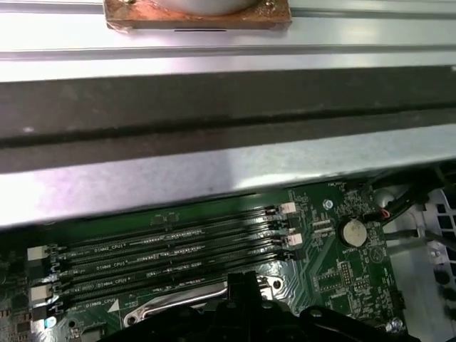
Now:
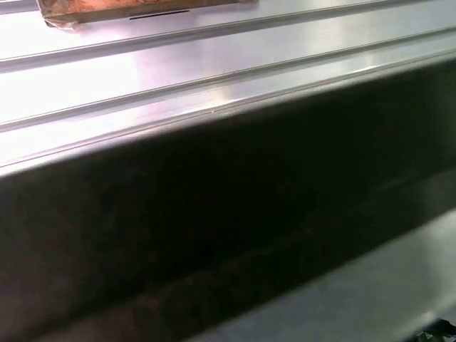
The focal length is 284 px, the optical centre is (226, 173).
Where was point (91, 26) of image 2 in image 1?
[141, 32]
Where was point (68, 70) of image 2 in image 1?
[116, 65]
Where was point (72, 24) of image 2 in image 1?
[127, 28]
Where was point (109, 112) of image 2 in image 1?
hidden
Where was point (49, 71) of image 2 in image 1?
[101, 64]
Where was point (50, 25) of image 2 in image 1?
[110, 27]
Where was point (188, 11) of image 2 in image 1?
[225, 31]
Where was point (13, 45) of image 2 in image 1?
[77, 39]
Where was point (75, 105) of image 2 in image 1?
hidden
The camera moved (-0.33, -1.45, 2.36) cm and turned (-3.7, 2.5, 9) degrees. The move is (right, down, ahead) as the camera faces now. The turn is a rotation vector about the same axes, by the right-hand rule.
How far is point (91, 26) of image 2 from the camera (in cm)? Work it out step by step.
Match in image 1: (141, 32)
Lens distortion: small
Corrected for the turn = (141, 32) rotated by (3.7, -2.5, -9) degrees = (100, 23)
Disparity in x = 100 - 91 = 9 px, too small to triangulate
Depth by eye ≈ 18.8 cm
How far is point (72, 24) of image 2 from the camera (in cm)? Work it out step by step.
Match in image 1: (127, 28)
Lens distortion: small
Corrected for the turn = (127, 28) rotated by (3.7, -2.5, -9) degrees = (85, 21)
Disparity in x = 85 - 72 = 13 px
Pixels from centre = 85 - 226 = -141 px
Depth = (focal length * move right - pixels from centre * move ahead) / disparity = (284 * (-0.33) - (-141) * 2.36) / 13 = (-93.72 - (-332.76)) / 13 = 239.04 / 13 = 18.4 cm
